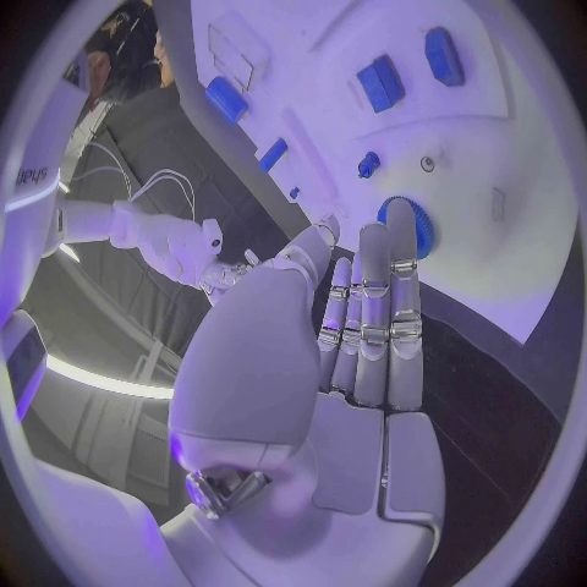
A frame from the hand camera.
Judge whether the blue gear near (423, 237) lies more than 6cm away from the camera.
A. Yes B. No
A
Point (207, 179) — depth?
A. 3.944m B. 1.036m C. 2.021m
B
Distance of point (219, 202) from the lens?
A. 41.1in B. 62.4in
A
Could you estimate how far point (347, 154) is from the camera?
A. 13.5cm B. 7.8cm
A
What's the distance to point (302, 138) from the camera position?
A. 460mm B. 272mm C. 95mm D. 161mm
D
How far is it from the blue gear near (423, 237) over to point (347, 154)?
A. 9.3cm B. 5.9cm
A
